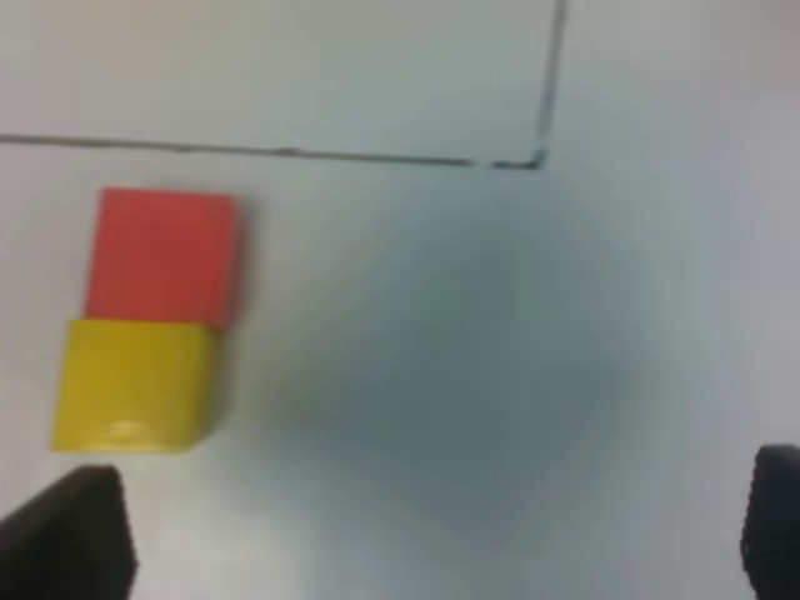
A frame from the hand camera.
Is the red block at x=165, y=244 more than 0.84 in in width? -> Yes
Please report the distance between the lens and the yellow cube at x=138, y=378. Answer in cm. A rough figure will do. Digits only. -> 23
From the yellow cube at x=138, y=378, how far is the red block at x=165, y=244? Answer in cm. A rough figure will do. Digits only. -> 4
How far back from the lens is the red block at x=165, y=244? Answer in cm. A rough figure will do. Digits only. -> 25
